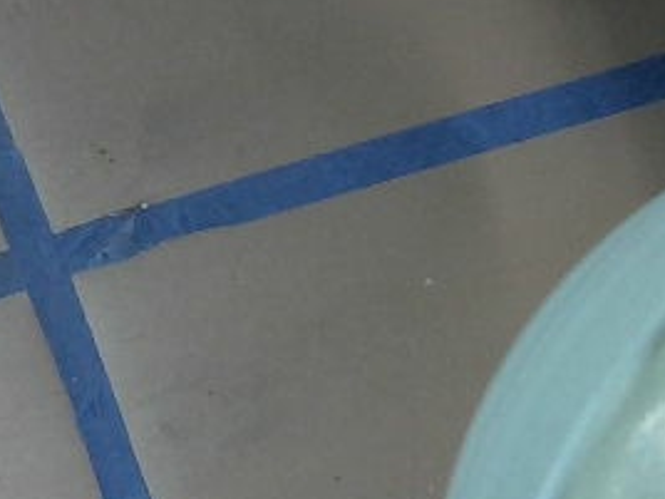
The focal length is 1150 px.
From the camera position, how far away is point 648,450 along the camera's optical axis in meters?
0.18

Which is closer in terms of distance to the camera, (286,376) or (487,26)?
(487,26)

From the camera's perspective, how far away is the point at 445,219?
25.4 centimetres

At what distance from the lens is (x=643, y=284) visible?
0.429 feet

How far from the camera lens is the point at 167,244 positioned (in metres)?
0.25

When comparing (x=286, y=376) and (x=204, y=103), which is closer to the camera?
(x=204, y=103)

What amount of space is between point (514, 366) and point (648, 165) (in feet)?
0.38

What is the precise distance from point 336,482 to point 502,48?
10.9cm

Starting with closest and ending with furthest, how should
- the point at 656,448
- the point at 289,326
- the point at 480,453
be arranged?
the point at 480,453 < the point at 656,448 < the point at 289,326

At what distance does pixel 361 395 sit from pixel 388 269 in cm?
3.1

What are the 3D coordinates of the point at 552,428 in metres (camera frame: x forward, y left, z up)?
(0.127, -0.024, -0.019)

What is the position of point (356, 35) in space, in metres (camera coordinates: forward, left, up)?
(0.240, -0.005, 0.045)

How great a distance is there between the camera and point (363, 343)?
26.3cm

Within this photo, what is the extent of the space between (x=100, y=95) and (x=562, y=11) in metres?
0.10

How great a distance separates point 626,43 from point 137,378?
0.429ft

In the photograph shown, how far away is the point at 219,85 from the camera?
9.52 inches

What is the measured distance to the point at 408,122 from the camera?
0.25 metres

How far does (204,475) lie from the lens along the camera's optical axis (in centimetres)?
27.3

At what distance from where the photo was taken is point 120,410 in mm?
266

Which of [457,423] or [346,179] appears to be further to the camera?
[457,423]

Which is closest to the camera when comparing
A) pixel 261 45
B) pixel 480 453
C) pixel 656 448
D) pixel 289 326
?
pixel 480 453

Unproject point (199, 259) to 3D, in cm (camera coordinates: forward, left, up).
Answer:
(25.5, 2.9, -0.2)

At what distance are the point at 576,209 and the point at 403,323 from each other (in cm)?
4.6
